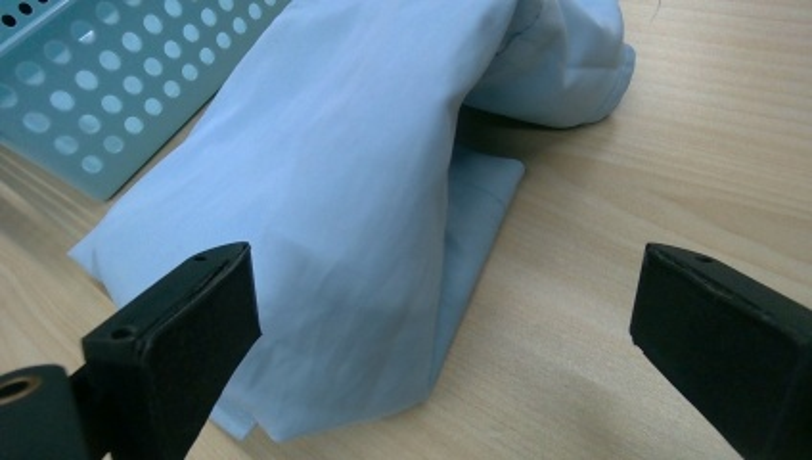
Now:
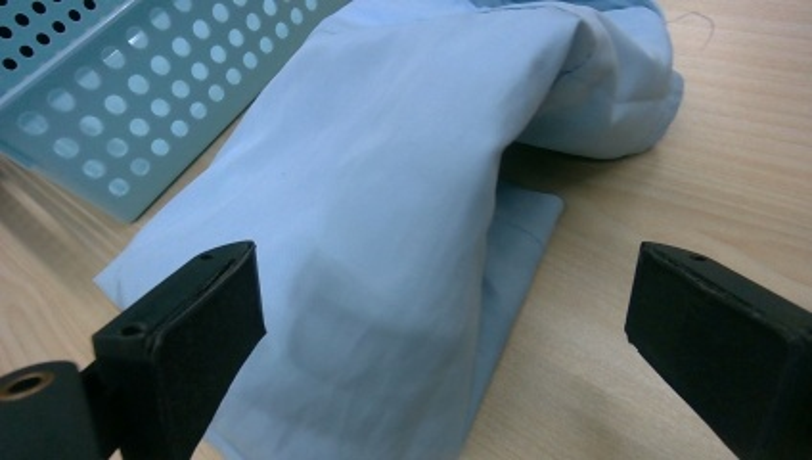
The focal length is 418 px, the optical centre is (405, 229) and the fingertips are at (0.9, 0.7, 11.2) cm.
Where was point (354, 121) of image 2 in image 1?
[322, 85]
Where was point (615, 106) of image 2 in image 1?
[567, 71]
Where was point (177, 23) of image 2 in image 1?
[148, 0]
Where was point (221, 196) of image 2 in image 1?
[195, 166]
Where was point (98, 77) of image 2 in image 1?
[69, 50]
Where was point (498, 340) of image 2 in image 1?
[464, 294]
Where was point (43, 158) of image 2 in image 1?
[11, 131]
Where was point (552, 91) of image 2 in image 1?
[504, 51]
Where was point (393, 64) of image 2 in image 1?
[358, 30]
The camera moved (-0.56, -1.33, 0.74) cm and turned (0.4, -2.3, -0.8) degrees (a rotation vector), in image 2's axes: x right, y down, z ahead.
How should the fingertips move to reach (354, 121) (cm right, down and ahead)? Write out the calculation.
Match in image 1: (322, 85)
Lens distortion: small
Corrected for the turn = (322, 85) rotated by (-0.4, 2.3, 0.8) degrees = (341, 88)
Parallax in y = 88 − 121 = -33 px
Pixels from centre = 88 − 229 = -141 px
Depth = (focal length × move down − pixels from centre × move ahead) / parallax = (418 × (-1.33) − (-141) × 0.74) / (-33) = (-555.94 − (-104.34)) / (-33) = -451.6 / (-33) = 13.7 cm
Right of the camera = (x − centre x) × depth / focal length = (354 − 405) × 13.7 / 418 = -1.7 cm
Down from the camera = (y − centre y) × depth / focal length = (121 − 229) × 13.7 / 418 = -3.5 cm
Offset = (right, down, depth) − fingertips = (-1.7, -3.5, 13.7) − (0.9, 0.7, 11.2) = (-2.6, -4.2, 2.5) cm
Between the fingers? no
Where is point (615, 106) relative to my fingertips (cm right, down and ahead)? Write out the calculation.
Match in image 1: (567, 71)
Lens distortion: small
Corrected for the turn = (567, 71) rotated by (-0.4, 2.3, 0.8) degrees = (588, 74)
Parallax in y = 74 − 106 = -32 px
Pixels from centre = 74 − 229 = -155 px
Depth = (focal length × move down − pixels from centre × move ahead) / parallax = (418 × (-1.33) − (-155) × 0.74) / (-32) = (-555.94 − (-114.7)) / (-32) = -441.24 / (-32) = 13.8 cm
Right of the camera = (x − centre x) × depth / focal length = (615 − 405) × 13.8 / 418 = 6.9 cm
Down from the camera = (y − centre y) × depth / focal length = (106 − 229) × 13.8 / 418 = -4.1 cm
Offset = (right, down, depth) − fingertips = (6.9, -4.1, 13.8) − (0.9, 0.7, 11.2) = (6.0, -4.8, 2.6) cm
Between the fingers? no
